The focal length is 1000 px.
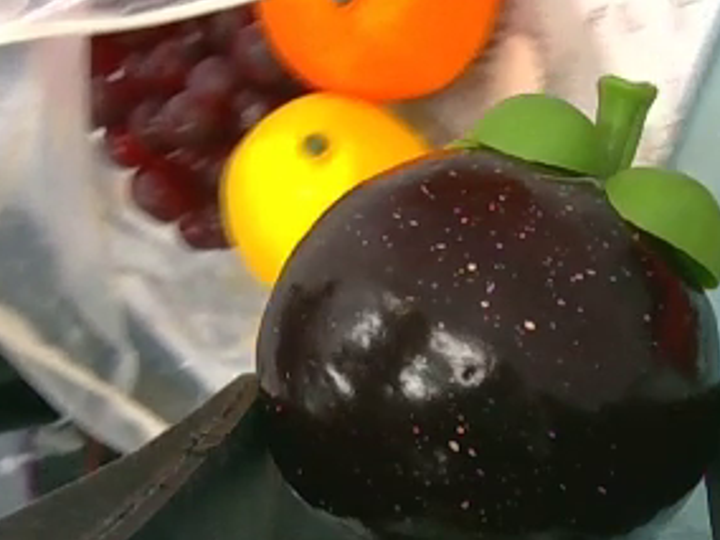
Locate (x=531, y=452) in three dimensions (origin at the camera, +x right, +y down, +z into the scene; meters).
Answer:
(0.019, 0.021, 0.111)

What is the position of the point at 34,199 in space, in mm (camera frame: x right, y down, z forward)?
(-68, -15, 222)

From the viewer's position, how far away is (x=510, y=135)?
142 mm

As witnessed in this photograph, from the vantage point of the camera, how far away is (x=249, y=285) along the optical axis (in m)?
0.399

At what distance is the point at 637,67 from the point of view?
28.4 cm

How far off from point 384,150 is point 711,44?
0.096 m

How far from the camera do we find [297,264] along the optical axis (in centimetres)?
13.1

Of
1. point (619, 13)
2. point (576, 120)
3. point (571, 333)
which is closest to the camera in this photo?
point (571, 333)

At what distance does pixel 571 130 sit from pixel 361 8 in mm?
148

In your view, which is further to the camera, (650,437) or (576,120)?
(576,120)

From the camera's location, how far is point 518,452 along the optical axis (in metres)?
0.111

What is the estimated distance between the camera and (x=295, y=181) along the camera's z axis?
0.286 meters

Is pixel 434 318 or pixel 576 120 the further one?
pixel 576 120

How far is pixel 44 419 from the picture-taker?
494 millimetres

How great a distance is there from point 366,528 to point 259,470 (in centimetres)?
1.7

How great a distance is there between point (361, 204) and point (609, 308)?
35mm

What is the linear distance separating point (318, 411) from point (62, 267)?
0.425 feet

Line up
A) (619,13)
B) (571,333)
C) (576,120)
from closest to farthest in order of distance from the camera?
1. (571,333)
2. (576,120)
3. (619,13)

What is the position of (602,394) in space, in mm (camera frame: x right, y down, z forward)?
(28, 14, 112)

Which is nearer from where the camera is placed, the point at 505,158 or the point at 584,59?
the point at 505,158

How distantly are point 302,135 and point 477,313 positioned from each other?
18.2cm

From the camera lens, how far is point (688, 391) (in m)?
0.119

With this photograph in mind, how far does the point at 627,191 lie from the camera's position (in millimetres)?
126
